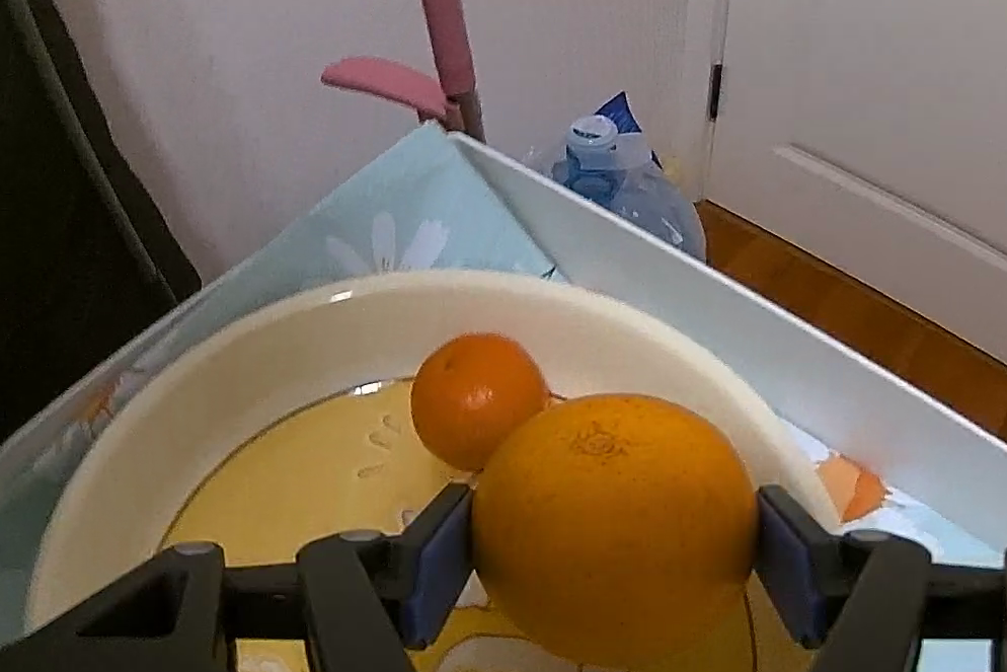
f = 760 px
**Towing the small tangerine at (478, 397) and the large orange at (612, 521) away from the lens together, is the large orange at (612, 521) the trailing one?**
yes

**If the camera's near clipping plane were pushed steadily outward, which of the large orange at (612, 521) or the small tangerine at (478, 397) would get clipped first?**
the large orange

